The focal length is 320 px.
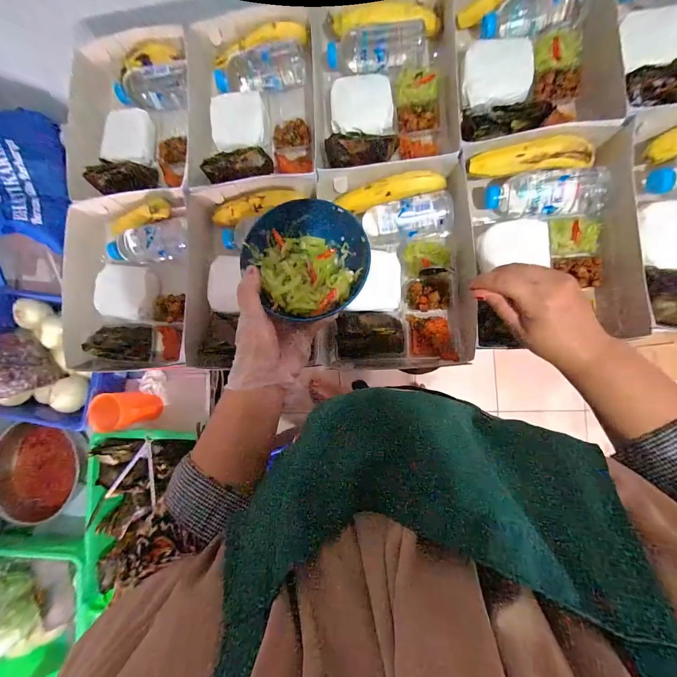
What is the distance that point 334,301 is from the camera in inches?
13.64

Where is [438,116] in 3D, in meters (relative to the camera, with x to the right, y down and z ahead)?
(0.153, -0.342, 0.489)

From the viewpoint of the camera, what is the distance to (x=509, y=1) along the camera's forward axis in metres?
0.461

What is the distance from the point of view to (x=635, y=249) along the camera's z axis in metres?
0.400

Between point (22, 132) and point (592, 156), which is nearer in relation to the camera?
point (592, 156)

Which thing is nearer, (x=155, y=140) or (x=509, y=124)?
(x=509, y=124)

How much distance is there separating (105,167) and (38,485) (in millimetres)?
889

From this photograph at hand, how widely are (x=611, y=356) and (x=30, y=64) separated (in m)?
1.707

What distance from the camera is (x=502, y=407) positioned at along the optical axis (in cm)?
117.8

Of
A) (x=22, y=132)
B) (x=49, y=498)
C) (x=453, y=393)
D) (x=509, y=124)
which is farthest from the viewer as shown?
(x=453, y=393)

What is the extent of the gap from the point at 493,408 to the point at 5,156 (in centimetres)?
150.3

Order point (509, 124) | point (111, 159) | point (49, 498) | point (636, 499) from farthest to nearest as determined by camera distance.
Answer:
point (49, 498) > point (111, 159) > point (509, 124) > point (636, 499)

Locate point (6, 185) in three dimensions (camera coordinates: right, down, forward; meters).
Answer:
(-0.665, -0.307, 0.637)

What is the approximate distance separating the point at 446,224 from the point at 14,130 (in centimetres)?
85.3

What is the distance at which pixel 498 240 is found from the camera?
45.2 cm

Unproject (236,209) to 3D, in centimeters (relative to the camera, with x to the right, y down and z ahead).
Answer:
(-16.2, -20.5, 50.5)

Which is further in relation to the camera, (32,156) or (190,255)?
(32,156)

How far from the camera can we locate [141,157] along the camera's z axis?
53.8cm

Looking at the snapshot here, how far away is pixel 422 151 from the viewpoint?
498 millimetres

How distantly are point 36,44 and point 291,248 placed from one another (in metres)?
1.440

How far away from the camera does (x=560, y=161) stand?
1.391 feet

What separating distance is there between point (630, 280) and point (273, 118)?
0.593 metres

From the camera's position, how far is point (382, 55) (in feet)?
1.590
